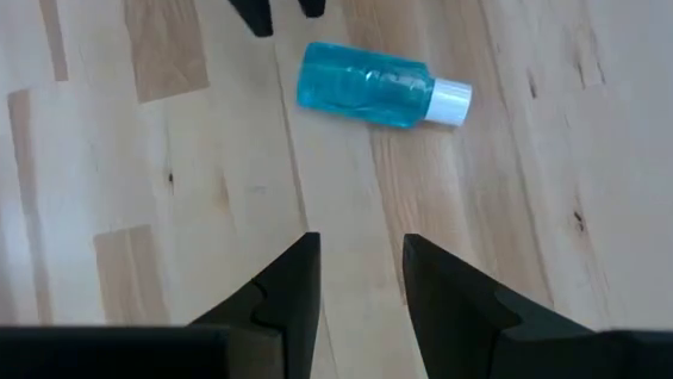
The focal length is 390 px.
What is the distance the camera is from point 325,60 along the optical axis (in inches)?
8.02

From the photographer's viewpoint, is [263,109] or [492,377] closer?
[492,377]

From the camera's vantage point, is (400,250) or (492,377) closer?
(492,377)

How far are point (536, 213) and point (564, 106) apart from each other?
6.1 cm

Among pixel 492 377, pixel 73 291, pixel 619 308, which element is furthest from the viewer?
pixel 73 291

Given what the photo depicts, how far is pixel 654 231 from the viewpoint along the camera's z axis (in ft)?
0.683

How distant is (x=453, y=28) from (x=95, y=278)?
0.853ft

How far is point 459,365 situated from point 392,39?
0.627 feet

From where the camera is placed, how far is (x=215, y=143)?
0.750 feet

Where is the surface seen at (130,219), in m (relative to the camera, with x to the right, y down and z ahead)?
(-0.126, 0.019, 0.232)

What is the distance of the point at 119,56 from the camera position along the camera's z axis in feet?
0.769

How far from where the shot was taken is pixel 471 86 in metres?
0.198

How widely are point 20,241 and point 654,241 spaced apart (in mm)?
370

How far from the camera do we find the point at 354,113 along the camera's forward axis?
0.210 meters

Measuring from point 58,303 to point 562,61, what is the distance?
1.082 ft

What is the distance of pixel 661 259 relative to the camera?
0.208 m

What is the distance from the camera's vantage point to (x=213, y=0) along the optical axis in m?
0.230

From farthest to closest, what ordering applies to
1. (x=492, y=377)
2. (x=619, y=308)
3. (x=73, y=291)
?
(x=73, y=291) → (x=619, y=308) → (x=492, y=377)

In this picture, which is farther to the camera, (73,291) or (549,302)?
(73,291)

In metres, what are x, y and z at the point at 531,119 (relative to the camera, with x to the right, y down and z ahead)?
(0.107, -0.038, 0.214)

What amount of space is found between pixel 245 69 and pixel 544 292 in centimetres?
21.0

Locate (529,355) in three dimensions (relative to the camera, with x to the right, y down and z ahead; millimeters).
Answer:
(25, 22, 51)

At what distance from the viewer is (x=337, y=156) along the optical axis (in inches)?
8.76
